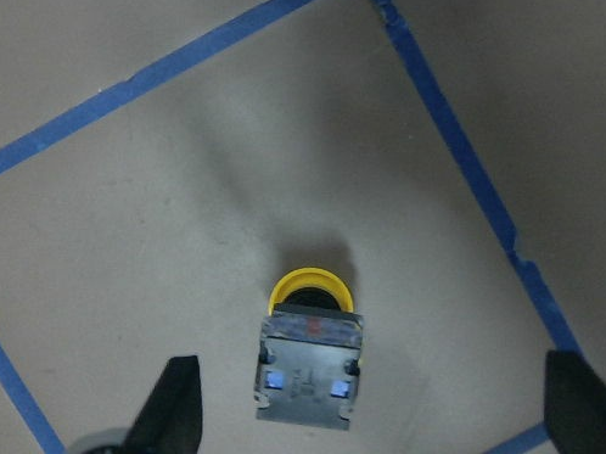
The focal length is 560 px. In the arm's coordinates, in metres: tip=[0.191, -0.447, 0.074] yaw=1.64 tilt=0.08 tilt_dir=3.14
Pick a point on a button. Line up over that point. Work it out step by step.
Button: at (308, 356)
Where the gripper would land: (360, 322)
Offset right in the image ≈ -0.018 m
Offset up in the image ≈ -0.008 m
Image right, in the arm's axes = (cos(yaw), sin(yaw)) = (cos(1.64), sin(1.64)) = (-0.069, 0.998)
Image up, in the arm's axes = (-sin(yaw), cos(yaw)) = (-0.998, -0.069)
Move = offset right · image right + offset up · image up = -0.018 · (-0.069, 0.998) + (-0.008) · (-0.998, -0.069) = (0.009, -0.017) m
Goal = tip + move = (0.191, -0.447) + (0.009, -0.017) = (0.200, -0.464) m
Distance to move = √(0.009² + (-0.017)²) = 0.019 m
Already lined up (within 0.02 m)? 0.019 < 0.02, so yes
